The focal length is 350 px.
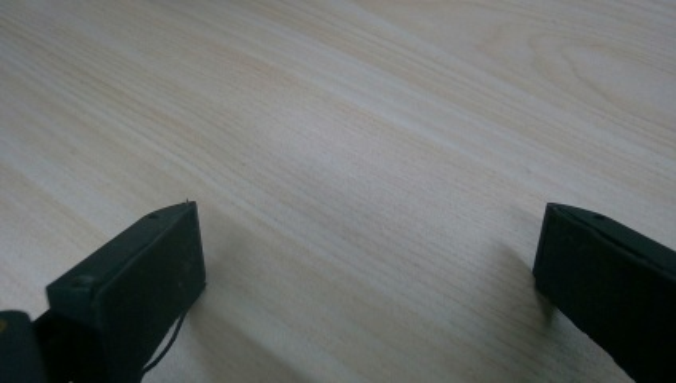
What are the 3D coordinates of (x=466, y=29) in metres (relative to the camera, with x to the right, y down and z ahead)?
(0.054, -0.067, 0.143)

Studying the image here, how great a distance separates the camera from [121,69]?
0.13 meters

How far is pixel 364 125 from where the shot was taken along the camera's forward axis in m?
0.12

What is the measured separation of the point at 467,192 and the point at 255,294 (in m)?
0.07

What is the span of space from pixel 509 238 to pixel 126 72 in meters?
0.15

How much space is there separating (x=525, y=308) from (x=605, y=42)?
0.12m

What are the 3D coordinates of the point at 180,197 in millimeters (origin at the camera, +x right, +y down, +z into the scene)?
(-49, 2, 109)

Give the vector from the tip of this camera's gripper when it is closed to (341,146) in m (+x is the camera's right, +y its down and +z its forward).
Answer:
(-0.007, -0.022, 0.005)

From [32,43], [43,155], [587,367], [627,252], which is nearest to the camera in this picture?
[627,252]

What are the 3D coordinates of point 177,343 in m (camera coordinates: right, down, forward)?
(-0.042, 0.040, 0.090)

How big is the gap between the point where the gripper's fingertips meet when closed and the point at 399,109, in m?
0.04

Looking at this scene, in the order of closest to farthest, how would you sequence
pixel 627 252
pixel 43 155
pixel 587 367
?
pixel 627 252 < pixel 587 367 < pixel 43 155

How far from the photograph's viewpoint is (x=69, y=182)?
0.363 feet

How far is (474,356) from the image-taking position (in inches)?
3.47

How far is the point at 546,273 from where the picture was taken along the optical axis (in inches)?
3.35

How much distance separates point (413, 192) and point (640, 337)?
6.2 centimetres

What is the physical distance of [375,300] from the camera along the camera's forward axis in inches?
3.72

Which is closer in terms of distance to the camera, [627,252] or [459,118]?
[627,252]

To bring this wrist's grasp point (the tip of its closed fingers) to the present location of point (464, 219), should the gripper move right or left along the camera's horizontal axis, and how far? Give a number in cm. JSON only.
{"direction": "right", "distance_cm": 3.0}

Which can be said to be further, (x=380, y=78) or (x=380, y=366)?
(x=380, y=78)

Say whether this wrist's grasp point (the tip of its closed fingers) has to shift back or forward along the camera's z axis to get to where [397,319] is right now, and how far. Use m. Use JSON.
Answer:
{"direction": "back", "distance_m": 0.020}

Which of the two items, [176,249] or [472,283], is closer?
[176,249]

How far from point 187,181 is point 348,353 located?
2.82 inches

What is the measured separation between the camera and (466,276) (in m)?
0.10

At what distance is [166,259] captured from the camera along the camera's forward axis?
0.07 metres

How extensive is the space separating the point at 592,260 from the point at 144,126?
0.14 metres

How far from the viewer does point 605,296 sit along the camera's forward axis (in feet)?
0.22
